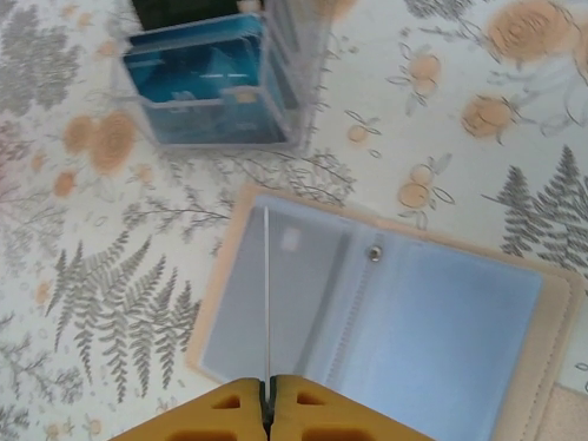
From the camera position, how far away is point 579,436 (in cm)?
16.5

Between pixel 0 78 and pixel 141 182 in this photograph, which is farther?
pixel 0 78

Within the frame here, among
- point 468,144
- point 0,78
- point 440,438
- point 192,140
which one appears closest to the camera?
point 440,438

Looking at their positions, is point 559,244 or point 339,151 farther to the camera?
point 339,151

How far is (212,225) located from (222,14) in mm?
110

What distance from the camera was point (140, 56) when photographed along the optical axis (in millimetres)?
244

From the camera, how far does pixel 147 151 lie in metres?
0.30

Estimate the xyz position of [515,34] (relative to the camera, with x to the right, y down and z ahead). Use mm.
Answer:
(94, -79, 204)

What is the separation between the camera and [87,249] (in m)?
0.31

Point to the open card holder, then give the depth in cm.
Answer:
(442, 328), 18.8 cm

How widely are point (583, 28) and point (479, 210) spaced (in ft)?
0.27

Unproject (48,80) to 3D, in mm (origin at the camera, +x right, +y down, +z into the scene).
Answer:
(-203, -116, 374)

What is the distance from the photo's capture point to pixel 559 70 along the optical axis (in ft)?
0.64

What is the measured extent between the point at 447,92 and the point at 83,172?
25.1 centimetres

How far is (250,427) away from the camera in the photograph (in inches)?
2.73

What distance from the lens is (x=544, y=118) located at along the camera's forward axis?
0.19 meters

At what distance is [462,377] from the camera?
0.18 meters

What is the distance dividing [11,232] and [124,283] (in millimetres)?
144
